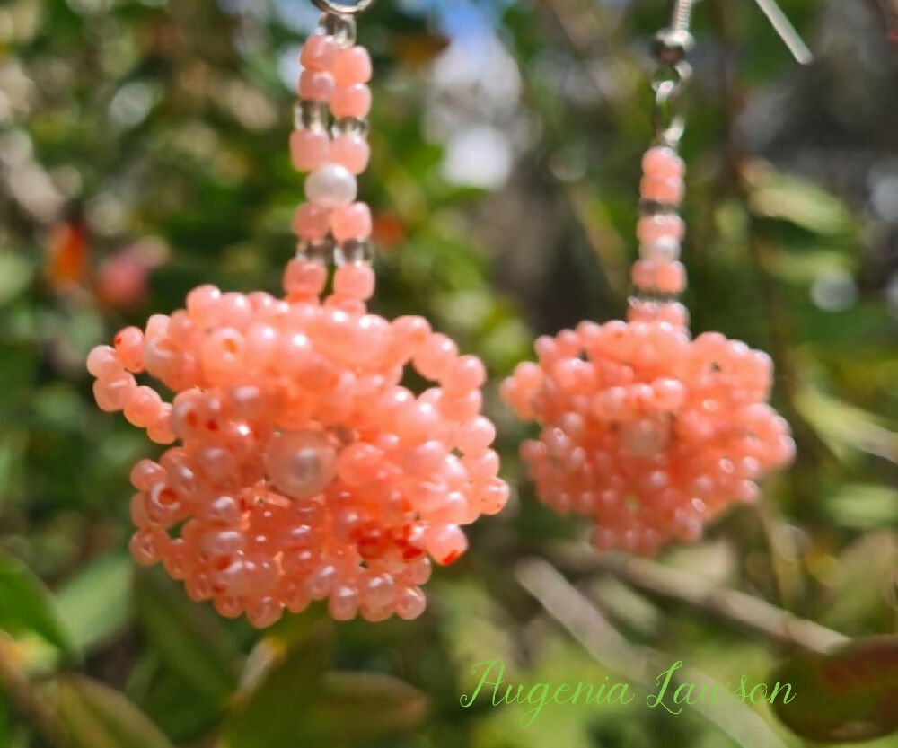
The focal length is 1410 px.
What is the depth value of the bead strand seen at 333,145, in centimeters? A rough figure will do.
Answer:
Its depth is about 10 cm.
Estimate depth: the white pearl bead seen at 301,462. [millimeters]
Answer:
The camera is 85 mm from the white pearl bead seen at 301,462.
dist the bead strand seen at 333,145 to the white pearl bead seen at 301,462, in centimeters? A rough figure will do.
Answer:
Just about 2 cm.
